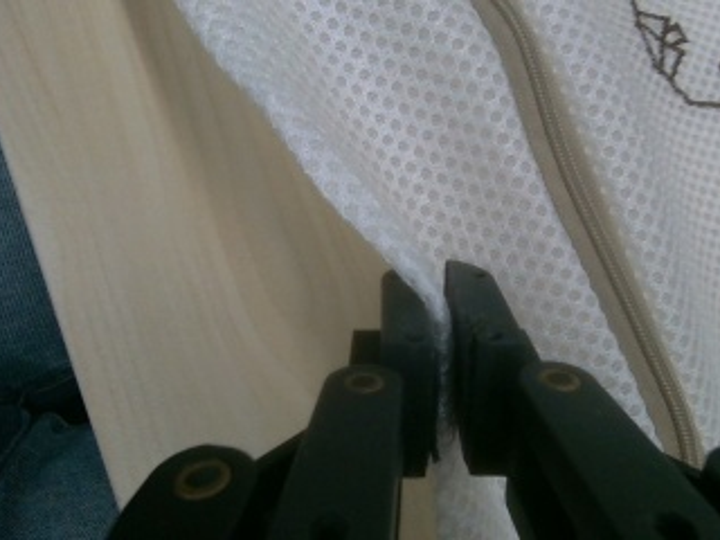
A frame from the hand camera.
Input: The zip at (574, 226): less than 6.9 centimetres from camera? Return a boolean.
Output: False
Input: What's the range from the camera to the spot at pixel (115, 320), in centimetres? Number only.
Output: 14.1
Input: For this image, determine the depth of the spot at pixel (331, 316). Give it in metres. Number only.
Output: 0.141
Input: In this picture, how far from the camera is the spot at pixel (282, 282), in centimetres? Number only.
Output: 14.2
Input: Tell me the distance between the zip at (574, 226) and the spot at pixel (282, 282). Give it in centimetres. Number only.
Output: 8.0
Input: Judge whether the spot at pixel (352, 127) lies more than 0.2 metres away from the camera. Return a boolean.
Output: False
